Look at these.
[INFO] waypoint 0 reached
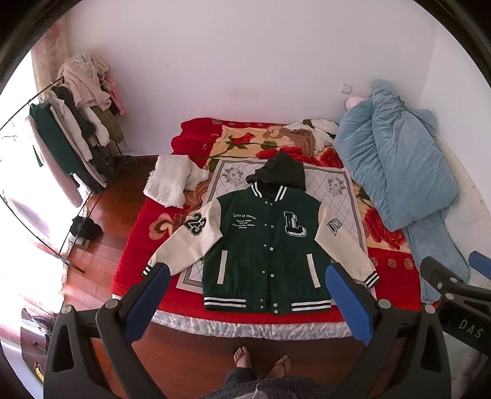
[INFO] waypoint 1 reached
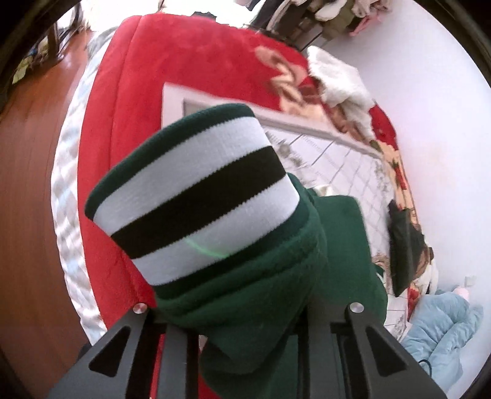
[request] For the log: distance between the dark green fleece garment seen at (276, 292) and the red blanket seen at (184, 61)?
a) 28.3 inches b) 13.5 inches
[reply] b) 13.5 inches
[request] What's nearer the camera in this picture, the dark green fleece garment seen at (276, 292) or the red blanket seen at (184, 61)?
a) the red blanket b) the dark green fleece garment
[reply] b) the dark green fleece garment
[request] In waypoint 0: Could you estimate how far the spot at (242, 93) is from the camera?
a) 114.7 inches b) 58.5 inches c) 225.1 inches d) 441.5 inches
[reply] b) 58.5 inches
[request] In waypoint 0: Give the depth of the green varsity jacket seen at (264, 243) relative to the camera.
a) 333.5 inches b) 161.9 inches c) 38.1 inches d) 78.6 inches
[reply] c) 38.1 inches
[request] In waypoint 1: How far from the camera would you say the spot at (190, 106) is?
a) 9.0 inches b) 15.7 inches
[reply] a) 9.0 inches
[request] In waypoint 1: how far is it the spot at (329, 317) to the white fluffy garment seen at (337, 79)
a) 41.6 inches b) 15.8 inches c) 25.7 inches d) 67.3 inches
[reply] c) 25.7 inches
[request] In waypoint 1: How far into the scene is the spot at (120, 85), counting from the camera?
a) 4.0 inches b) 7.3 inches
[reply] b) 7.3 inches
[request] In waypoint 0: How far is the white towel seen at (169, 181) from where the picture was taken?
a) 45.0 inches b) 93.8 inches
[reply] a) 45.0 inches
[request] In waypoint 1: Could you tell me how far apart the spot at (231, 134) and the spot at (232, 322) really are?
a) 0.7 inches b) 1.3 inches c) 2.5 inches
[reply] c) 2.5 inches
